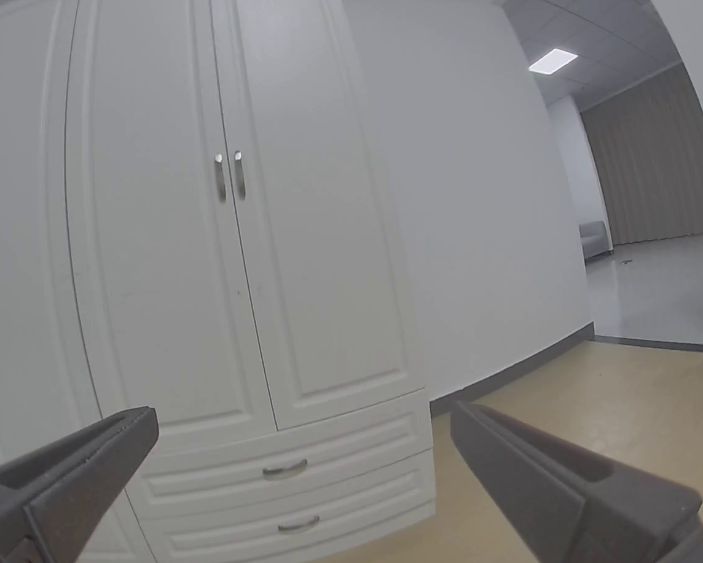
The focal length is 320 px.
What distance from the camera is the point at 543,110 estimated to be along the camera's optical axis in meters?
1.792

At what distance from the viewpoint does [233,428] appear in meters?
0.668

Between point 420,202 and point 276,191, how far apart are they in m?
0.890

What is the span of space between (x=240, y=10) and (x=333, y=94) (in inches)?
14.47

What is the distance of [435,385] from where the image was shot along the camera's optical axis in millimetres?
1474

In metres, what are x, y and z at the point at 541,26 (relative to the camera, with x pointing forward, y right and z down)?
(2.689, 2.268, -2.742)

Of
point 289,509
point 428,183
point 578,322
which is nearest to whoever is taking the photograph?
point 289,509

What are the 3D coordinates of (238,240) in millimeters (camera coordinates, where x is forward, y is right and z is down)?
(670, -249, -89)

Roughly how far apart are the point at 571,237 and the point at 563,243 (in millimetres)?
107

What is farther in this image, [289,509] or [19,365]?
[289,509]

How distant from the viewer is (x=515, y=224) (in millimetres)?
1649

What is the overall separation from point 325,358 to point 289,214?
34.7 cm

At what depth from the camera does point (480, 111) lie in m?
1.584

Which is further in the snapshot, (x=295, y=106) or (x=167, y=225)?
(x=295, y=106)

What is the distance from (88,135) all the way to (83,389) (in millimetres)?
598

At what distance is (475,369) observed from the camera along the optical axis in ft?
5.125

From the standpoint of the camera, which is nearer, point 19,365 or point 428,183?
point 19,365

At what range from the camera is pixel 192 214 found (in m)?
0.633

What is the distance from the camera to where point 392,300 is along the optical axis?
79.9 centimetres

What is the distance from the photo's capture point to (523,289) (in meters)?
1.670

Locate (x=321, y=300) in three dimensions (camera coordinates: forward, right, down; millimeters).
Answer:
(737, -69, 44)

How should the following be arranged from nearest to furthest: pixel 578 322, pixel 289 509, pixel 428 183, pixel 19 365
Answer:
1. pixel 19 365
2. pixel 289 509
3. pixel 428 183
4. pixel 578 322

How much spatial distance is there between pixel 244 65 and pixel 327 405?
0.869 meters
